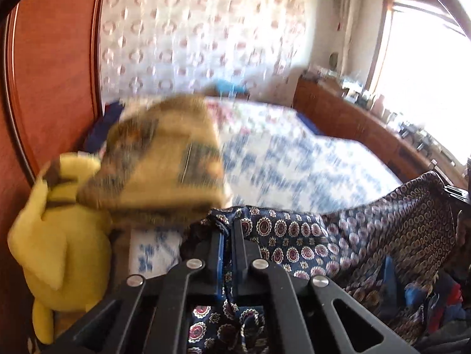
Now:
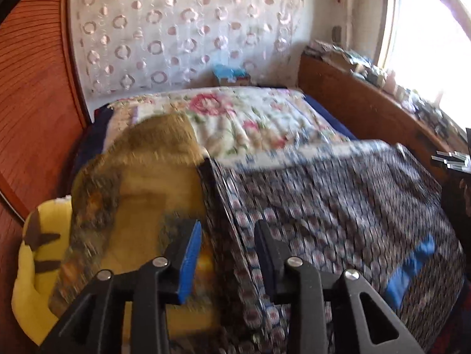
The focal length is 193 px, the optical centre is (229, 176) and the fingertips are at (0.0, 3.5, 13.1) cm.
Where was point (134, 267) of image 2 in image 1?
[163, 165]
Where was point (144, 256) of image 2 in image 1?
[172, 160]
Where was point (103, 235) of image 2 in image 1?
[139, 151]
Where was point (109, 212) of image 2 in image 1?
[146, 139]
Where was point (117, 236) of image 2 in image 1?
[151, 150]
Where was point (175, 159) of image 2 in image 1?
[197, 116]
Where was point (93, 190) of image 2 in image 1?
[132, 129]
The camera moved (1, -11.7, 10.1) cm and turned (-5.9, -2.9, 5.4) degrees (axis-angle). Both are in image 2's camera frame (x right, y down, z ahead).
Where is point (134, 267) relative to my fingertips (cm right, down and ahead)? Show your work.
In image 1: (163, 165)
Lens distortion: too large to triangulate
Depth by eye ≈ 14.3 cm
Right of the camera ≈ -8.5 cm
Down from the camera ≈ 8.1 cm
From the fingertips = (right, down, depth) - fingertips = (-8.5, 8.1, 14.3) - (0.0, 3.5, 13.1) = (-8.5, 4.6, 1.2) cm
Between the fingers? no
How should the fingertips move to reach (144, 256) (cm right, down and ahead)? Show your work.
In image 1: (172, 160)
Lens distortion: too large to triangulate
Depth by eye ≈ 15.3 cm
Right of the camera ≈ -7.7 cm
Down from the camera ≈ 7.3 cm
From the fingertips = (right, down, depth) - fingertips = (-7.7, 7.3, 15.3) - (0.0, 3.5, 13.1) = (-7.7, 3.8, 2.2) cm
Between the fingers? no
